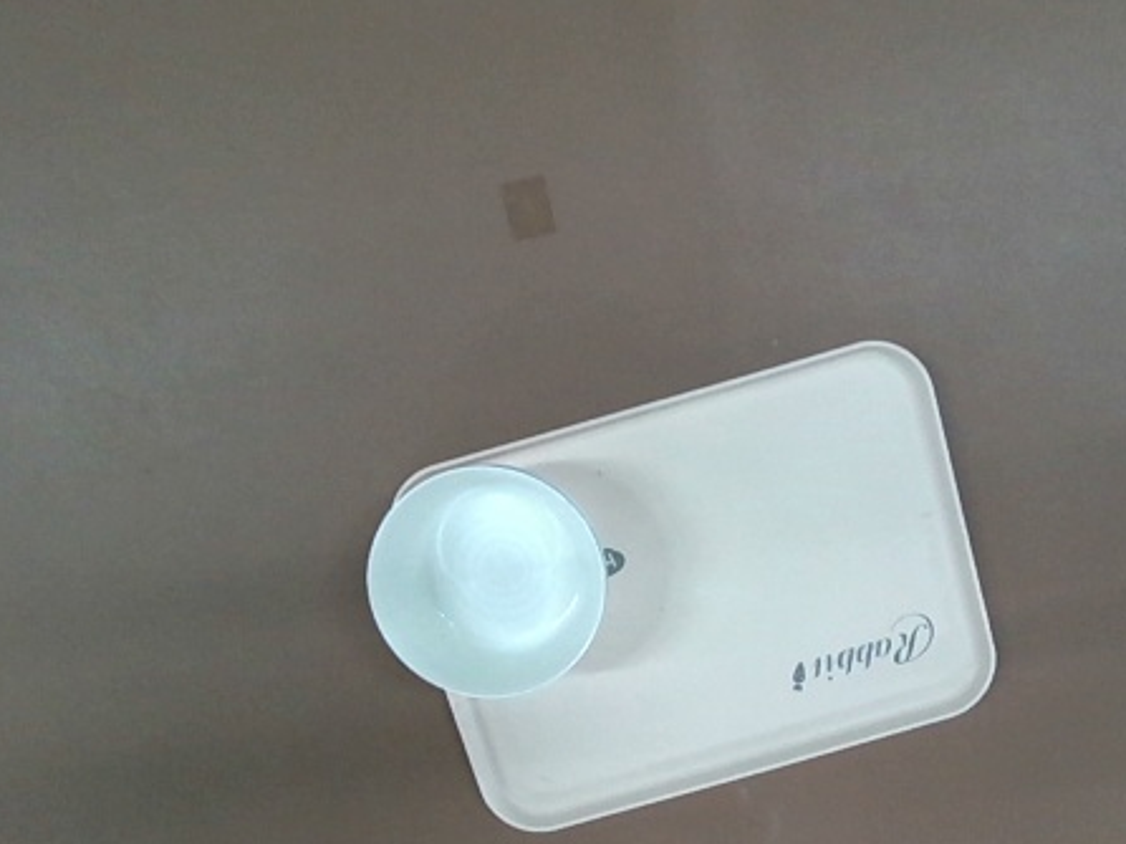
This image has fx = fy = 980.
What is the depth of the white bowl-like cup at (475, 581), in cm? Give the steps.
Actual size ≈ 11.9 cm
Opposite edges: (367, 581), (604, 581)
Size in pixels = 604 - 367 = 237 px
Distance from the camera = focal length · actual size / size in pixels = 980 · 11.9 / 237 = 49.2 cm
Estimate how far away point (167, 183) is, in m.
0.507
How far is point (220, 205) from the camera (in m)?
0.510
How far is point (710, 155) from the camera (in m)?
0.514
